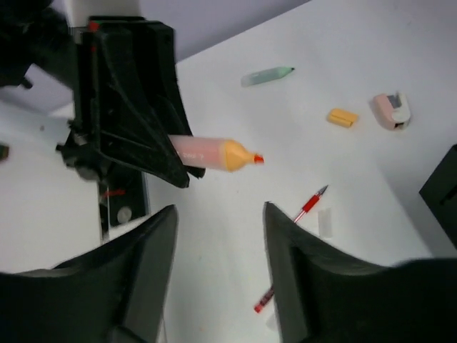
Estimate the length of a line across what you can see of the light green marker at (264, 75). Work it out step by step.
Actual size ≈ 10.5 cm
Opposite edges: (241, 82), (294, 68)
Apparent size = √((294 - 241)² + (82 - 68)²) = 55 px
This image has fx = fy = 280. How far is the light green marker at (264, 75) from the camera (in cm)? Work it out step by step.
Distance = focal length · actual size / apparent size = 280 · 10.5 / 55 = 53.5 cm
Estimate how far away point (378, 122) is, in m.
0.447
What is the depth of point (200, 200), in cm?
48.6
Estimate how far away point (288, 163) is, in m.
0.465
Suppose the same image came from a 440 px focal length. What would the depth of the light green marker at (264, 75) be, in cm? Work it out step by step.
Distance = focal length · actual size / apparent size = 440 · 10.5 / 55 = 84.0 cm
